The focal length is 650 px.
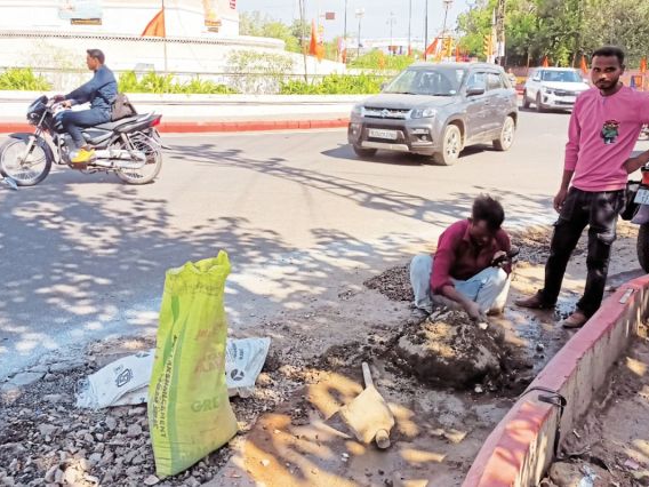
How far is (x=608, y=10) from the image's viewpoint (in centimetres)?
3985

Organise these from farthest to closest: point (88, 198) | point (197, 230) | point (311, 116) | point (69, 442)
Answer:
point (311, 116)
point (88, 198)
point (197, 230)
point (69, 442)

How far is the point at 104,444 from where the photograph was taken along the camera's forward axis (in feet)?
9.35

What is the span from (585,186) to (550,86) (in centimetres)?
2077

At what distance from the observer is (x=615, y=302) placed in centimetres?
398

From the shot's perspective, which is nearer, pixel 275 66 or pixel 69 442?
pixel 69 442

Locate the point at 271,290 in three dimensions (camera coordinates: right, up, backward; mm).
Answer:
(-398, -355, -4897)

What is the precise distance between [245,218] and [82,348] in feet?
11.0

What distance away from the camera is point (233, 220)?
697 cm

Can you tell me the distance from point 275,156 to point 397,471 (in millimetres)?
9271

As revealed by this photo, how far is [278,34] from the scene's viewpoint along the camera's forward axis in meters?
72.3

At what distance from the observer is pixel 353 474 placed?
2.78 metres

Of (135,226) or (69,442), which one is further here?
(135,226)

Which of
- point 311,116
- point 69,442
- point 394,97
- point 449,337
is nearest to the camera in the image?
point 69,442

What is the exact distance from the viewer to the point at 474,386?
140 inches

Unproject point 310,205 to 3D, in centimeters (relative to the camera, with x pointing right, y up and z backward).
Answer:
(-17, 46, -781)

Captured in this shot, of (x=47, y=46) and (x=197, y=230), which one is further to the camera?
(x=47, y=46)

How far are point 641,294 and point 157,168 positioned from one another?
6.34 m

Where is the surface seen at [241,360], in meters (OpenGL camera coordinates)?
(-0.44, -0.63, -3.50)

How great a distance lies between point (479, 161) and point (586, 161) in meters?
7.63

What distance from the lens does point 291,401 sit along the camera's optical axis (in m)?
3.31

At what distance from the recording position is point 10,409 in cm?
313

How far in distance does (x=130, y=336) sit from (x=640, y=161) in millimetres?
3345
